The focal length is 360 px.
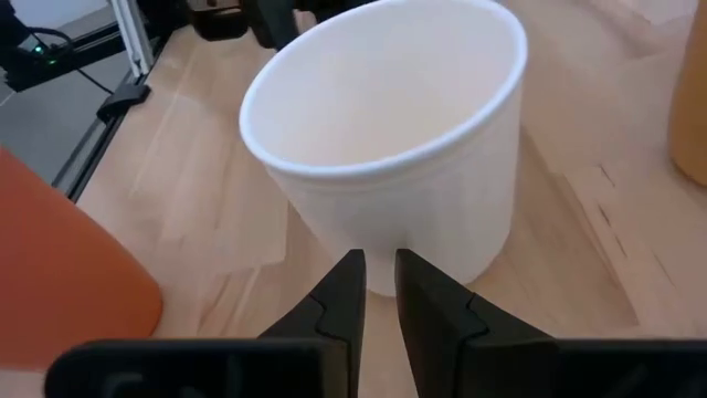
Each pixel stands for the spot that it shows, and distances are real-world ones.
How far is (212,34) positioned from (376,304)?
8.29 inches

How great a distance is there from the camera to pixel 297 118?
0.446 feet

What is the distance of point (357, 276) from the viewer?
3.34 inches

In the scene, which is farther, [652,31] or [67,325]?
[652,31]

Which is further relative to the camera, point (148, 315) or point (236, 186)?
point (236, 186)

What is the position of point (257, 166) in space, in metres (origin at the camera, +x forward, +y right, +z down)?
(0.245, -0.063, -0.024)

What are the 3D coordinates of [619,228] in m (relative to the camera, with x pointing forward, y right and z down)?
(0.146, 0.110, 0.011)

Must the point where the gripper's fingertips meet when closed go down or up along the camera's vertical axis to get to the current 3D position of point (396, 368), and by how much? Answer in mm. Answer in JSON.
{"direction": "down", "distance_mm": 46}

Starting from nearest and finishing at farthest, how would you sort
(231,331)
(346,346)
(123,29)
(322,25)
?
(346,346) → (322,25) → (231,331) → (123,29)

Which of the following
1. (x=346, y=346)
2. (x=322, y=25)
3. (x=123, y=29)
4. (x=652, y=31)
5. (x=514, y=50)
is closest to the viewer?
(x=346, y=346)

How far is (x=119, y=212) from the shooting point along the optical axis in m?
0.260

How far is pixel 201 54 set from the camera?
1.321 feet

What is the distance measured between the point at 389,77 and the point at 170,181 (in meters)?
0.193

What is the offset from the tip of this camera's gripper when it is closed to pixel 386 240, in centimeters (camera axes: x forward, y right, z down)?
(0.3, 0.1, -0.6)

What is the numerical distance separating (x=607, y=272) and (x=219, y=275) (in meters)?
0.180

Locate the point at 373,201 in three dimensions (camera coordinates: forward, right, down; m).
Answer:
(0.096, 0.006, 0.000)

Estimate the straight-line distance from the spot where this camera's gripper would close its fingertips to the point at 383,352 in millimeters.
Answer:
55

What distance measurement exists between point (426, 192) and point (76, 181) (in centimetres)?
33.7

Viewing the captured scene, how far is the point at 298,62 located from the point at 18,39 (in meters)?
0.613

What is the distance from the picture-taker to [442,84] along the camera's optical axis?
14.2 centimetres

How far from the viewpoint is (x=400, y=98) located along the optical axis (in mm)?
153

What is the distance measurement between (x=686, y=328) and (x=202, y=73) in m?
0.405

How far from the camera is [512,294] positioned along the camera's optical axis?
14.3cm

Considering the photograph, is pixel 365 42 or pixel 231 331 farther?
pixel 231 331

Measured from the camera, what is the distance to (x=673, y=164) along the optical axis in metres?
0.156

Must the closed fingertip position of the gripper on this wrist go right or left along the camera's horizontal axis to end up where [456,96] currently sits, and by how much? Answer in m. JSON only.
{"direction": "right", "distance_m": 0.032}

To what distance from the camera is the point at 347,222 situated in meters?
0.107
